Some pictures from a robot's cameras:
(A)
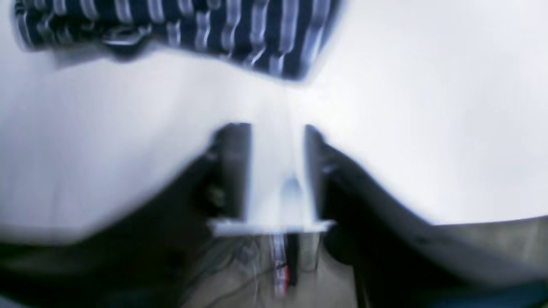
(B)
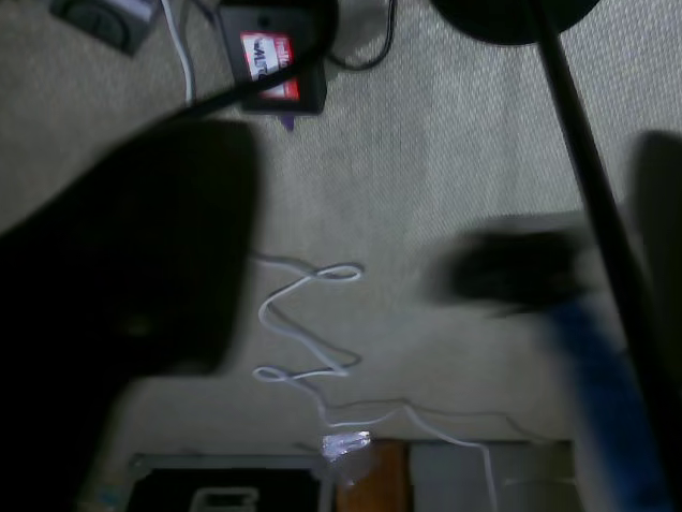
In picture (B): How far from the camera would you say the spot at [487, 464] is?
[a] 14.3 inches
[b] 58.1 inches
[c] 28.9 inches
[b]
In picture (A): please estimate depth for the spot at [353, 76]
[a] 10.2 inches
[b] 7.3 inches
[b]
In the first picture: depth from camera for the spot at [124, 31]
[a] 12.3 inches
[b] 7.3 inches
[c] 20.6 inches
[b]
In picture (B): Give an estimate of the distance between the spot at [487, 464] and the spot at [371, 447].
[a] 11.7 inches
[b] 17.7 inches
[a]
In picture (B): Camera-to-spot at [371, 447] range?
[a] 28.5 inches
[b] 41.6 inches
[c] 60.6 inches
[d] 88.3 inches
[c]
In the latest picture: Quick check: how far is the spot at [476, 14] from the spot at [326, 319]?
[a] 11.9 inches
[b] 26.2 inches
[b]
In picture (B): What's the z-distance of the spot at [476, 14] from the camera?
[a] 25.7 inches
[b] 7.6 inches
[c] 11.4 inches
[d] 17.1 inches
[a]
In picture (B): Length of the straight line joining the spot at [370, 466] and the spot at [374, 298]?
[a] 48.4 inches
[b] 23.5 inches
[b]
